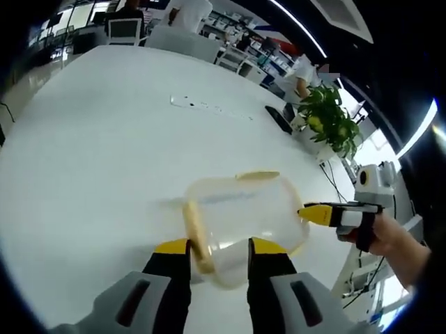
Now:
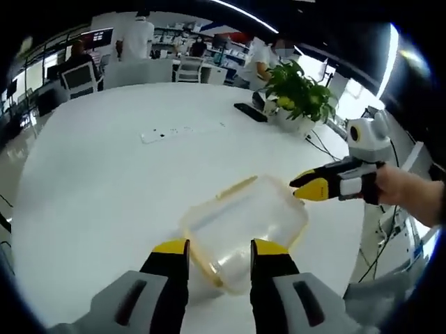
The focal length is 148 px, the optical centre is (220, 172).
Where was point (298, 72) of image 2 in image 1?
[336, 100]
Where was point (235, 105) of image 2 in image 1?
[266, 107]
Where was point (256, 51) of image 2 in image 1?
[300, 67]
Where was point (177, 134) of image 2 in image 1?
[206, 109]
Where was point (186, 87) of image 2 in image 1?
[225, 73]
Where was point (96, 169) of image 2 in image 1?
[115, 111]
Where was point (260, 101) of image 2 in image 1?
[291, 113]
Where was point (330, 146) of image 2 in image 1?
[339, 182]
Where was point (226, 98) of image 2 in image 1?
[260, 98]
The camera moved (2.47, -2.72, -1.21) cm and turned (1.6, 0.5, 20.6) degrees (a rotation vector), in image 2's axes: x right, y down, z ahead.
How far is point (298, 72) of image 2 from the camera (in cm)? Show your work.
Match in image 1: (336, 100)
Lens distortion: too large to triangulate
Depth ≈ 46.5 cm
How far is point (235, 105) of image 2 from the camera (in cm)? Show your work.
Match in image 1: (266, 107)
Lens distortion: too large to triangulate
Depth ≈ 65.2 cm
